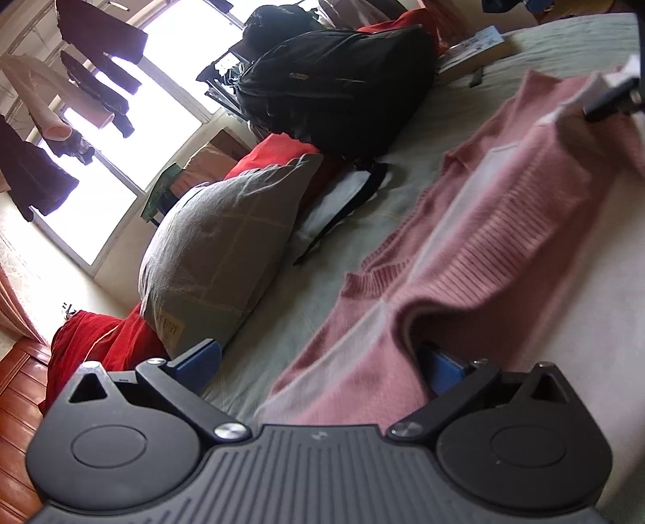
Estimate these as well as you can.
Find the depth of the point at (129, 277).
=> 206.3 cm
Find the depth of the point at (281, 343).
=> 34.6 cm
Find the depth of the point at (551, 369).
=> 7.3 cm
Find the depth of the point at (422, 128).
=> 43.9 cm
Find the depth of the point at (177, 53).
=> 178.0 cm
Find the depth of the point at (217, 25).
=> 178.7 cm
